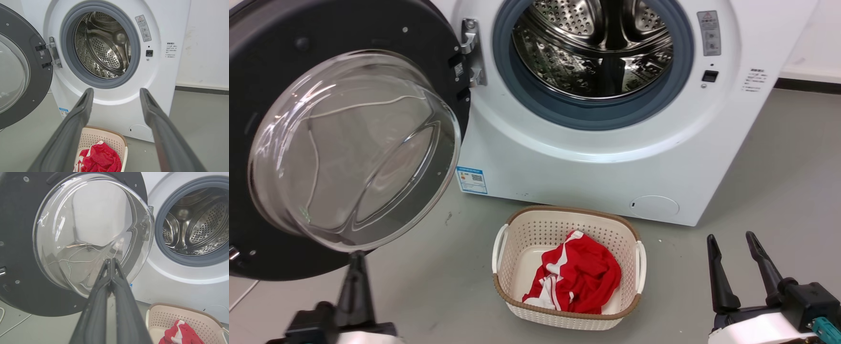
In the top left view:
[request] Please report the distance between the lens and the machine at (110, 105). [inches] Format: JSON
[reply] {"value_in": 22.1}
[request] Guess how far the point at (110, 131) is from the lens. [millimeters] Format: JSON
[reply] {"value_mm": 543}
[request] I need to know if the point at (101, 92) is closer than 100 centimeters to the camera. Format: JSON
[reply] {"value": true}
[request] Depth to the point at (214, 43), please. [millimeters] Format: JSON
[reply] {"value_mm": 781}
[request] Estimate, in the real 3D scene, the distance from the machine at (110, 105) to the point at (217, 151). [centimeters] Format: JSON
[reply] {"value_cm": 57.7}
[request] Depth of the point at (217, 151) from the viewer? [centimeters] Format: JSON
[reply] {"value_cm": 56.0}
